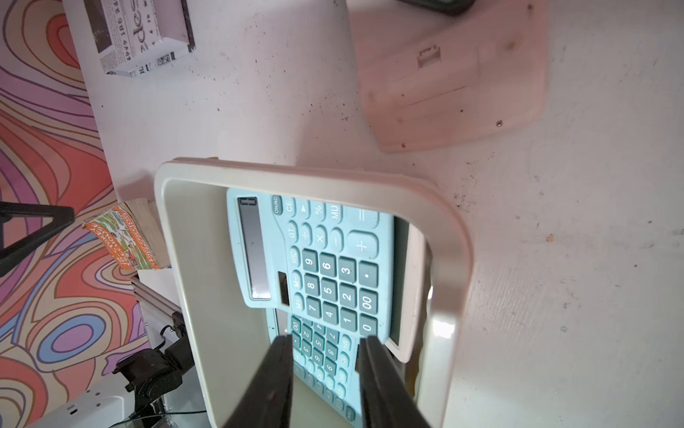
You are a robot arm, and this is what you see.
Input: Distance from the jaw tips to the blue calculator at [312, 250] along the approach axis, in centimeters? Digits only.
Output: 10.7
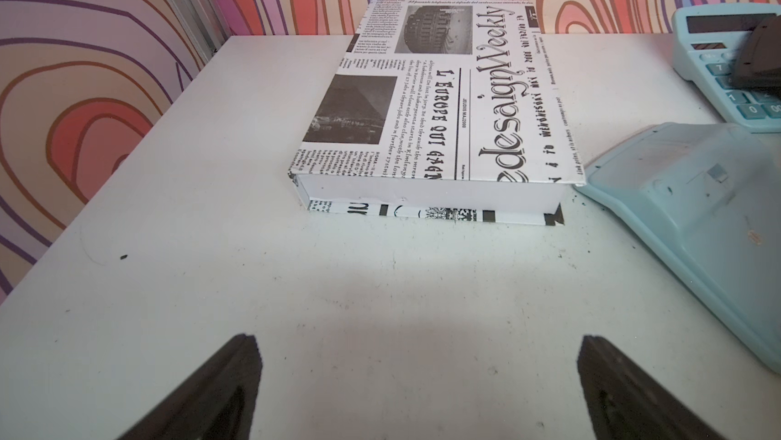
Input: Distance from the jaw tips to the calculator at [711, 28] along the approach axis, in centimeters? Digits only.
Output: 28.8
